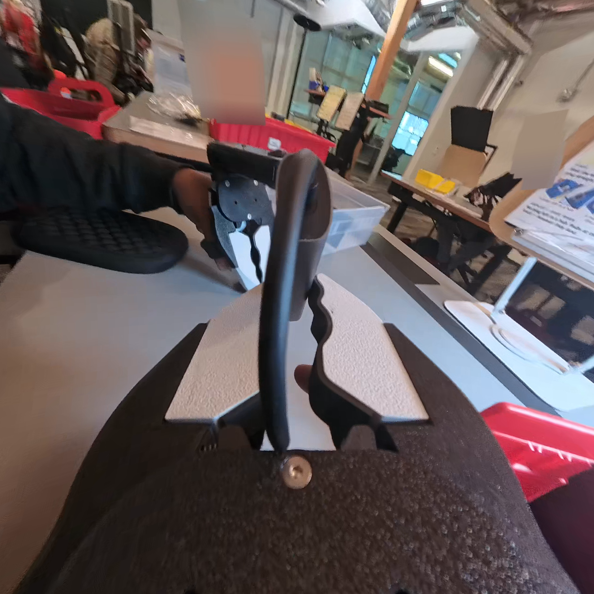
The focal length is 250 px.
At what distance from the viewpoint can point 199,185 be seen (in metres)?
0.306

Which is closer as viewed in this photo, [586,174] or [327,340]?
[327,340]

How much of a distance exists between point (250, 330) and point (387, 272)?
0.491 meters

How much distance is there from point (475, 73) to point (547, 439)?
5.903 m

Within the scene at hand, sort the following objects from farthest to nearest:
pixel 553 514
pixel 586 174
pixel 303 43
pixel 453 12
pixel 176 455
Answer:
pixel 303 43
pixel 453 12
pixel 586 174
pixel 553 514
pixel 176 455

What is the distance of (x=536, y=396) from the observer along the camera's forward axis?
34.5 cm

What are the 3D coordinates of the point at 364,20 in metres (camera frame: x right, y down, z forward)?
(1.173, -4.774, 4.304)

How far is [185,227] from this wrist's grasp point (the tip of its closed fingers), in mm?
371

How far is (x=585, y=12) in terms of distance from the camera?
10.401 feet

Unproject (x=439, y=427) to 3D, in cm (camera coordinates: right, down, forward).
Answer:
(3.5, 3.2, 6.1)

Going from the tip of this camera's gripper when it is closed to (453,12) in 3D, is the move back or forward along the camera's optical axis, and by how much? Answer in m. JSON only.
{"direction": "forward", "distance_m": 3.043}

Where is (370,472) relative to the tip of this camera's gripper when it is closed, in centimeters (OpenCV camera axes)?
(1.5, 4.3, -9.5)

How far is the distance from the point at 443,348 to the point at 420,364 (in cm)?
35.0

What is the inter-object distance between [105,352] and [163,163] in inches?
9.40

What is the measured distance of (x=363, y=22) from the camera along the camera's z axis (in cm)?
430.9

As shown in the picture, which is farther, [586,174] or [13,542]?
[586,174]

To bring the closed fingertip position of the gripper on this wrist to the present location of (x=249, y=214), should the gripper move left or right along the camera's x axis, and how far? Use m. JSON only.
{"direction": "left", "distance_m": 0.056}

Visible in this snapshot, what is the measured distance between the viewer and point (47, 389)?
187mm

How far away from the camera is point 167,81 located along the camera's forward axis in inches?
45.35

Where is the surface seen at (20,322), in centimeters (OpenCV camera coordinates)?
(-24.6, 2.2, 22.1)

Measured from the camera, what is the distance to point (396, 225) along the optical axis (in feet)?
8.363

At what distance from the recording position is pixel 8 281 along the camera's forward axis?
250 mm

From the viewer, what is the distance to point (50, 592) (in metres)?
0.038

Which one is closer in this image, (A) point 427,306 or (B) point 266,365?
(B) point 266,365

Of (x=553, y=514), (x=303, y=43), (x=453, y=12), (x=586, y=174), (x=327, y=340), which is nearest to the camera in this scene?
(x=327, y=340)

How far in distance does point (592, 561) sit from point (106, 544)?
11.51 inches

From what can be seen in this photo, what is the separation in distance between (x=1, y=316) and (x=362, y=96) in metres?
3.019
